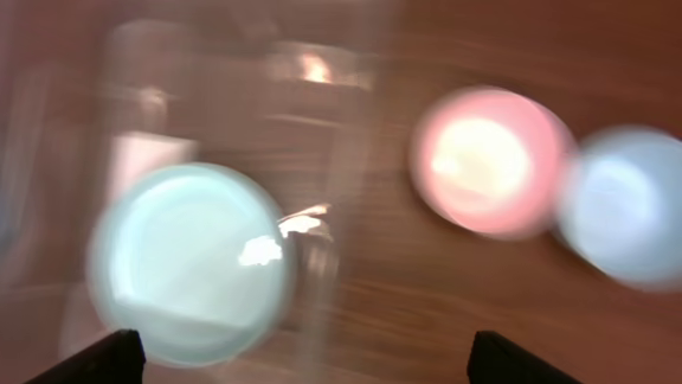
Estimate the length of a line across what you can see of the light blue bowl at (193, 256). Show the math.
Physical size ≈ 19.8 cm
Edge pixels: (119, 200), (270, 328)
Size in the image = √((270 − 119)² + (328 − 200)²) = 198 px
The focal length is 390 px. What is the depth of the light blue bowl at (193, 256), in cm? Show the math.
Distance = focal length × physical size / size in the image = 390 × 19.8 / 198 = 39.0 cm
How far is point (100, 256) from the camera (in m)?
0.393
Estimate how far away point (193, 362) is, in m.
0.360
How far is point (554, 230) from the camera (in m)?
0.360
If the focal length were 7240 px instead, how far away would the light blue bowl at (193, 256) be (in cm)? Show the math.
Distance = focal length × physical size / size in the image = 7240 × 19.8 / 198 = 724.0 cm
